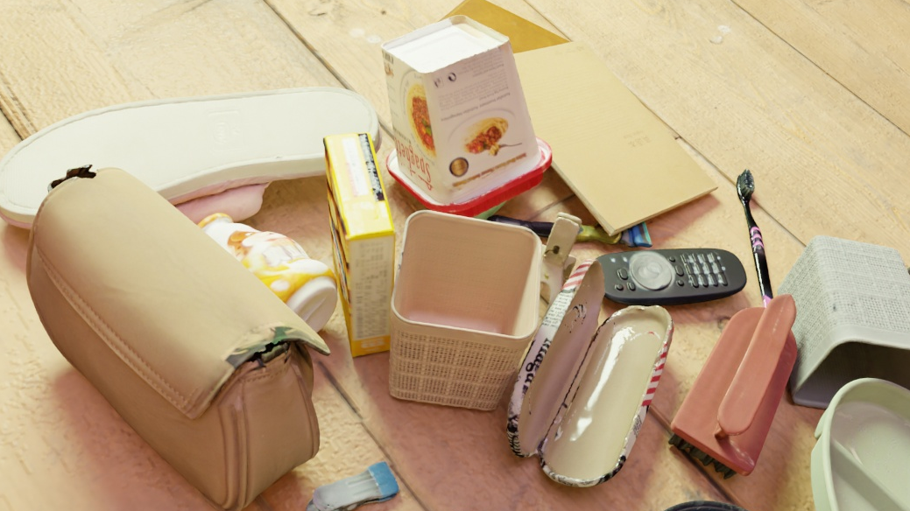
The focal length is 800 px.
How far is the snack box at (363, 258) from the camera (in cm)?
54.2
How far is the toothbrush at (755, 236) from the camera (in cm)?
71.7
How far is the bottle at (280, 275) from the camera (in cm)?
55.9
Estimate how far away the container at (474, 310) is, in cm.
54.3
